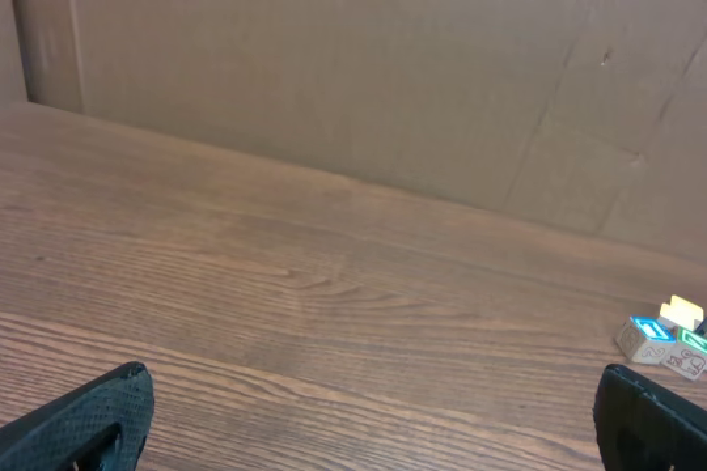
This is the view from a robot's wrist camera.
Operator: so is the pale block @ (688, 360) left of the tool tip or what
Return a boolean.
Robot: false
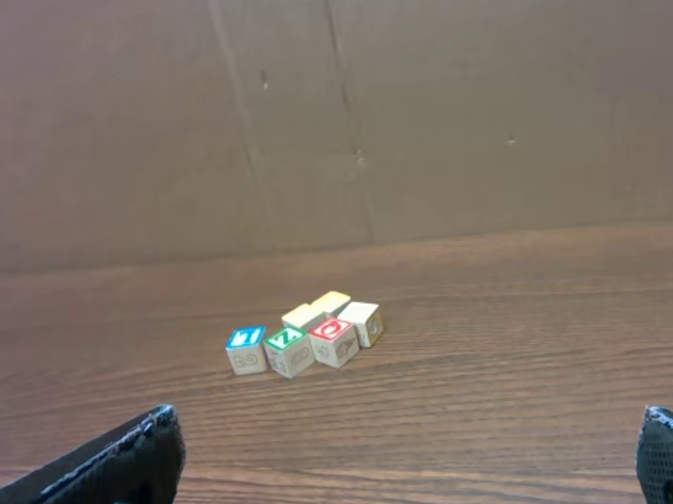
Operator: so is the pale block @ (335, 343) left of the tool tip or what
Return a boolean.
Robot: true
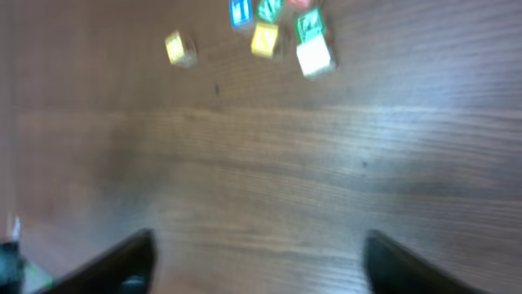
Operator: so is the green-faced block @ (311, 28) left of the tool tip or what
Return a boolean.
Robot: false
